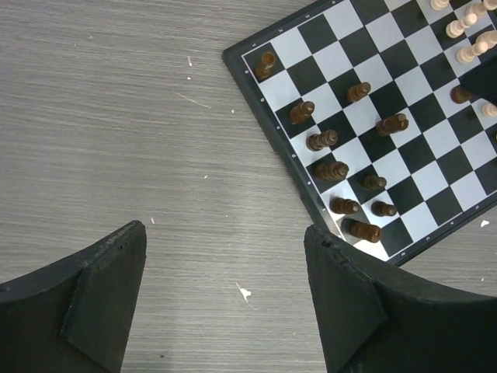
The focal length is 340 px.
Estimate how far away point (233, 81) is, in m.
0.346
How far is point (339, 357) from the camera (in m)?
0.101
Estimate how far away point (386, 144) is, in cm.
34.4
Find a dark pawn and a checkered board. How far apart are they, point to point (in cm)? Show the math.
Dark pawn: pixel (381, 209), depth ≈ 33.2 cm
Checkered board: pixel (349, 42), depth ≈ 34.0 cm
Difference across the image ≈ 17.2 cm
Depth difference = 34.0 − 33.2 = 0.8 cm
Straight-line distance = √(difference across the image² + depth difference²) = √(17.2² + 0.8²) = 17.2 cm
